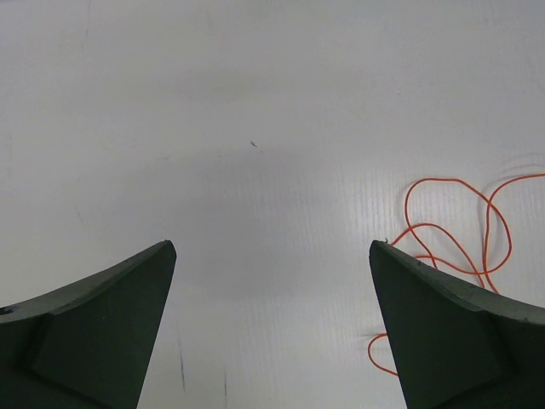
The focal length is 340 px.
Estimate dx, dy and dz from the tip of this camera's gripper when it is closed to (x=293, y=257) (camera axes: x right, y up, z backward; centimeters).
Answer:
(1.9, -2.6, -15.4)

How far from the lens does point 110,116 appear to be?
1.045 ft

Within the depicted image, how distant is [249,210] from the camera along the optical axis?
306mm

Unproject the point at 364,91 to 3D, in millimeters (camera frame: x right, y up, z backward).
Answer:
(79, 104, -294)

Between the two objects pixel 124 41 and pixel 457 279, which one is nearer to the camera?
pixel 457 279

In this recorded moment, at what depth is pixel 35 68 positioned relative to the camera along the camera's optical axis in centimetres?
32.5

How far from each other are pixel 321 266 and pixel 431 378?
209 millimetres

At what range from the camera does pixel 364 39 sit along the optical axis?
0.293 meters

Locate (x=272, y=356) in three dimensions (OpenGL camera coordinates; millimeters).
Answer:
(-1, -135, -307)

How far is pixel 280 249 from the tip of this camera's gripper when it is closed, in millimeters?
156

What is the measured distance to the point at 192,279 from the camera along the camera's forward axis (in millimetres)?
313

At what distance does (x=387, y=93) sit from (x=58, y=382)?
0.299m

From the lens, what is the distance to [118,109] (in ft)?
1.042

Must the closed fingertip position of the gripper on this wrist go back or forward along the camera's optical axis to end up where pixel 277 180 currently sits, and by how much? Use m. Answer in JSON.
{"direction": "forward", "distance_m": 0.154}

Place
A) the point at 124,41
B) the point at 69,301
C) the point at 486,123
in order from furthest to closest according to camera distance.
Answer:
1. the point at 124,41
2. the point at 486,123
3. the point at 69,301

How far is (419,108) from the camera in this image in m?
0.290

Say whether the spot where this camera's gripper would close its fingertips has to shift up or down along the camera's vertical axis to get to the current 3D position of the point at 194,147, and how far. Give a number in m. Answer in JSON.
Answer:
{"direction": "up", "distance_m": 0.075}

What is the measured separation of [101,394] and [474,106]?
326mm

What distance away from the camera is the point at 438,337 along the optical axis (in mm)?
88

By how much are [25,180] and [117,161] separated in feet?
0.326

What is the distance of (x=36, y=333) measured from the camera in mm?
64

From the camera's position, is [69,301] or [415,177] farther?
[415,177]

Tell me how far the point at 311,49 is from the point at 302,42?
11 mm

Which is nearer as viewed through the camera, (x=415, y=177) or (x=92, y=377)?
(x=92, y=377)

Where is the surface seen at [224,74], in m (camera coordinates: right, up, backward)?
(-0.046, 0.124, -0.306)

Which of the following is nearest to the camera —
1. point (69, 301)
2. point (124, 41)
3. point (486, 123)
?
point (69, 301)

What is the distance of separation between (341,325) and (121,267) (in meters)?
0.237
